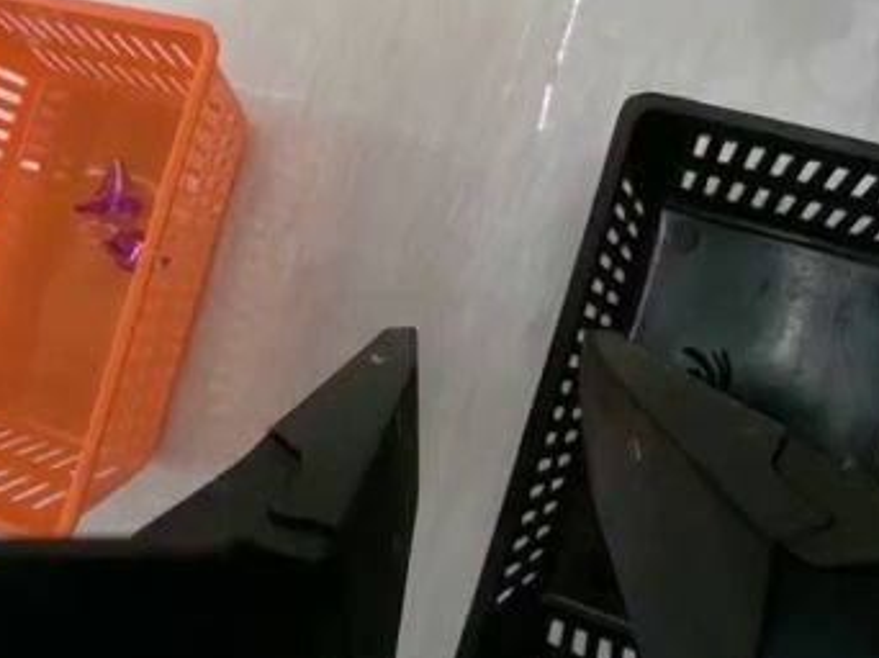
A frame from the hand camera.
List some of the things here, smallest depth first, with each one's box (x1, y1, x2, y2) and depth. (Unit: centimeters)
shiny purple object: [103, 229, 144, 272]; 29.3 cm
shiny purple object: [75, 159, 144, 221]; 29.6 cm

